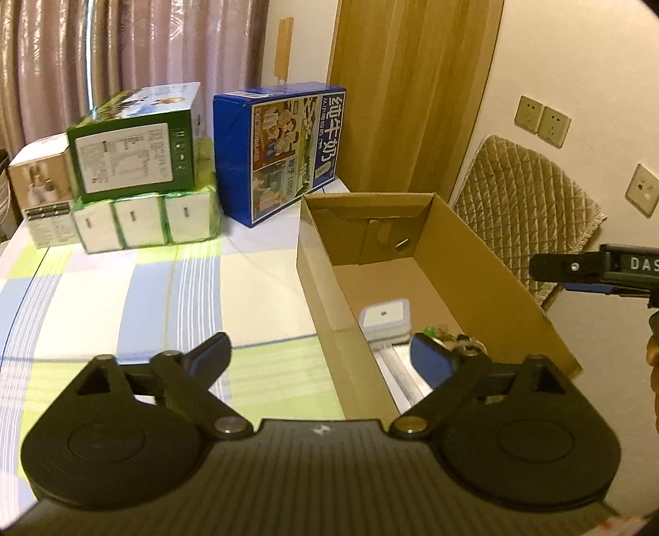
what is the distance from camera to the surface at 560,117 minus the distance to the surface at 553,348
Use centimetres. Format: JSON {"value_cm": 28.0}
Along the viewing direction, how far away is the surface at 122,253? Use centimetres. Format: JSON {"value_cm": 44.3}
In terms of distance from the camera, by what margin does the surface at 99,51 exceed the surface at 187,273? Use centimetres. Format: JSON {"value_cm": 37.1}
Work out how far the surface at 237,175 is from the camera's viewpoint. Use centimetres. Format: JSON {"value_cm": 48.6}
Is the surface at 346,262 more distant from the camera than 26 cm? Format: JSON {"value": true}
